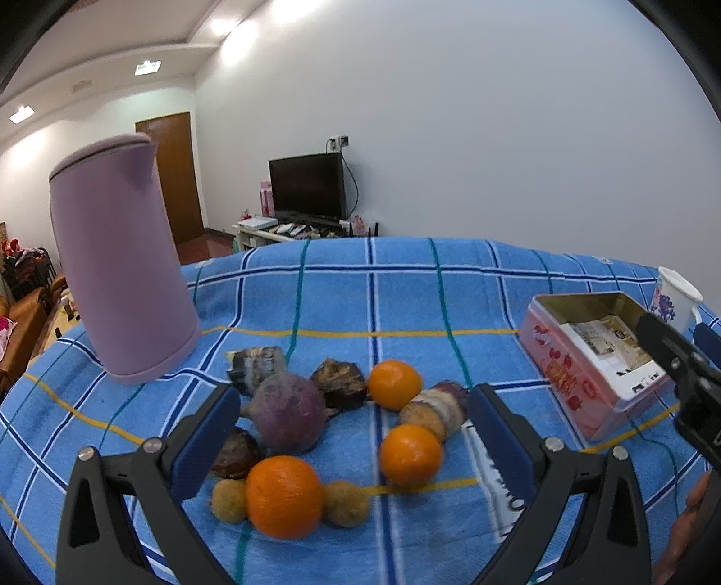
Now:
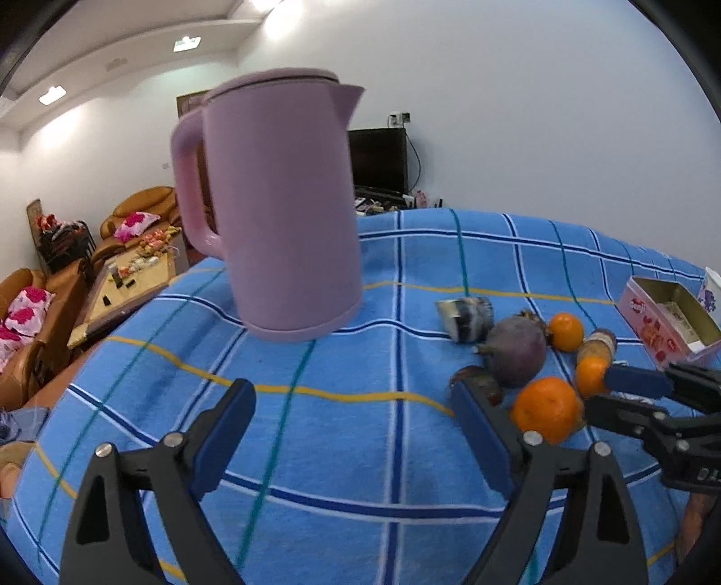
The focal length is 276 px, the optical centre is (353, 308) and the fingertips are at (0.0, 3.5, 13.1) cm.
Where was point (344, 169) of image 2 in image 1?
[159, 230]
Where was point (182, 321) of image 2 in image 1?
[63, 362]
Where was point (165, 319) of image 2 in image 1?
[54, 360]
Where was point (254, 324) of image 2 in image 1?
[106, 368]
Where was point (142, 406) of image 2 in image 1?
[30, 428]
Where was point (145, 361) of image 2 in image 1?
[36, 394]
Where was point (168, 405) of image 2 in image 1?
[45, 429]
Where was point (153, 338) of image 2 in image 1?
[43, 375]
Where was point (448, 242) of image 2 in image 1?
[290, 279]
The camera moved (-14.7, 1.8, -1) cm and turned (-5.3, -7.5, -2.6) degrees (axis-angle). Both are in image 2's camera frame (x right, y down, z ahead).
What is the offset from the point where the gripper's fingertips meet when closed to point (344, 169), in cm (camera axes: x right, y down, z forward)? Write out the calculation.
In image 1: (159, 230)
Lens distortion: too large to triangulate
Estimated depth ≈ 20.7 cm
Right of the camera ≈ -0.7 cm
Down from the camera ≈ -11.4 cm
Offset = (right, down, depth) − fingertips = (-0.7, -11.4, 20.7) − (0.0, 3.5, 13.1) = (-0.7, -14.9, 7.6) cm
Would closing now pinch that exact spot? no
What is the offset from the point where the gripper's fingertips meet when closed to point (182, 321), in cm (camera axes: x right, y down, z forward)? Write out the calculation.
In image 1: (63, 362)
Lens distortion: too large to triangulate
Estimated depth ≈ 24.0 cm
Right of the camera ≈ -17.1 cm
Down from the camera ≈ 1.3 cm
Offset = (right, down, depth) − fingertips = (-17.1, 1.3, 24.0) − (0.0, 3.5, 13.1) = (-17.1, -2.2, 10.9) cm
Would closing now pinch that exact spot? no
